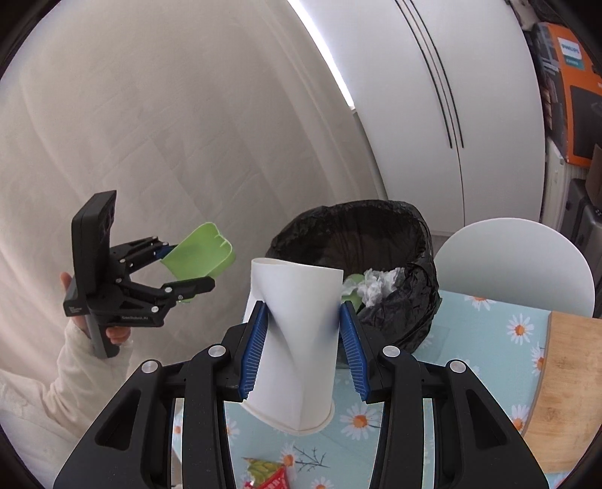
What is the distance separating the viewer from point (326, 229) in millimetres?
398

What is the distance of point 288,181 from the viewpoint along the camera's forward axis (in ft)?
2.714

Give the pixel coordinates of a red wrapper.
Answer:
(269, 476)

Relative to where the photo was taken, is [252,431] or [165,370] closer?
[165,370]

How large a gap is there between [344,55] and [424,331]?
4.073ft

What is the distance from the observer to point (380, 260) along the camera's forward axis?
0.403 metres

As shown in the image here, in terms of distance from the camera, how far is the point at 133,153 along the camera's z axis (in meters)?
0.456

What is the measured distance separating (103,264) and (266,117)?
2.420 feet

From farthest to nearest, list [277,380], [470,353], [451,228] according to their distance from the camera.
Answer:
[451,228] → [470,353] → [277,380]

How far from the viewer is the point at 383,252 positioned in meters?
0.389

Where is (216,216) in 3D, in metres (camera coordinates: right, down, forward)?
(-0.249, -0.101, 0.656)

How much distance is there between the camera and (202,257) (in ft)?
0.791

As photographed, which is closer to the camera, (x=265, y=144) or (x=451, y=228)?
(x=265, y=144)

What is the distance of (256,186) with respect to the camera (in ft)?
2.419

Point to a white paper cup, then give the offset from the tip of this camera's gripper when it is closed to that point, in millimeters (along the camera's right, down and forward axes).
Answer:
(297,339), offset (-2, 10, -15)

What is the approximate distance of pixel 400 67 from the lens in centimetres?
73.7

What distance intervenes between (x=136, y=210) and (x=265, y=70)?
667 mm

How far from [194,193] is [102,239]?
480mm

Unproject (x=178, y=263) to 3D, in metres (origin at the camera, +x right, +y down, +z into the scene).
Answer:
(-0.149, 0.017, 0.255)
